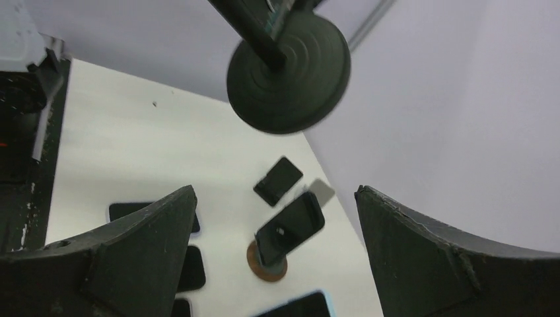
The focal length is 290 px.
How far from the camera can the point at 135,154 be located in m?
0.557

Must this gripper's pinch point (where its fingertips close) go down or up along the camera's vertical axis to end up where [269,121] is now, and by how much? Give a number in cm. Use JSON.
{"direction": "up", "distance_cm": 4.8}

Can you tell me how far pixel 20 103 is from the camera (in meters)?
0.373

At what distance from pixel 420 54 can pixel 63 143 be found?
84.0cm

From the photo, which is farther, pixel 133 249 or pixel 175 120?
pixel 175 120

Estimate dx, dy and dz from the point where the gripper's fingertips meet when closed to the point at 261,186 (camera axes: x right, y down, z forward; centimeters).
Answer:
(-3.9, 4.8, 53.8)

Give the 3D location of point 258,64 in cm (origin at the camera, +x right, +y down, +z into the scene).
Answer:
(-1.7, -8.1, 24.2)

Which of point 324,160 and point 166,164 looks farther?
point 324,160

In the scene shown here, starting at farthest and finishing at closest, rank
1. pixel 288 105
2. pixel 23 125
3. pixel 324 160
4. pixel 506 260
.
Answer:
pixel 324 160
pixel 23 125
pixel 288 105
pixel 506 260

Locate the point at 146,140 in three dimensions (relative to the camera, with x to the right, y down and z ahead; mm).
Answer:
(-277, -39, 595)

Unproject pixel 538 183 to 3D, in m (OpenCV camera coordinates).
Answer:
(0.504, 0.047, 0.549)

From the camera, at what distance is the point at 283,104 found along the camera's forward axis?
0.229m

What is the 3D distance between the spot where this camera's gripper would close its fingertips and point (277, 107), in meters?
0.100

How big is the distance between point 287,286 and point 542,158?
555 mm

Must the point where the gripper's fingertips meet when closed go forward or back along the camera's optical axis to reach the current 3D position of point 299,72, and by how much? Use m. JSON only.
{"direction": "forward", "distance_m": 0.078}

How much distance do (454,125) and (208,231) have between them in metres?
0.608

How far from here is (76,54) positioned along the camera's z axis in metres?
0.684

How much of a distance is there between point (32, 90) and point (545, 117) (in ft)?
2.842

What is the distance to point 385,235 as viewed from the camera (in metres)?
0.111

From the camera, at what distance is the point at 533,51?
585mm

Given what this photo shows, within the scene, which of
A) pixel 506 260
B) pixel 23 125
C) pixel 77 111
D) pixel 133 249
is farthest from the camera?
pixel 77 111

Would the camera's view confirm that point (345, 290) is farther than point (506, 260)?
Yes

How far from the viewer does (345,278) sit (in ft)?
2.179

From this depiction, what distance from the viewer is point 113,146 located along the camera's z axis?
21.28 inches

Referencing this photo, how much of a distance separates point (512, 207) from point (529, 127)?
0.165 meters

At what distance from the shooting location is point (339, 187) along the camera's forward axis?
0.902m

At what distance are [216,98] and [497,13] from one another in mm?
760
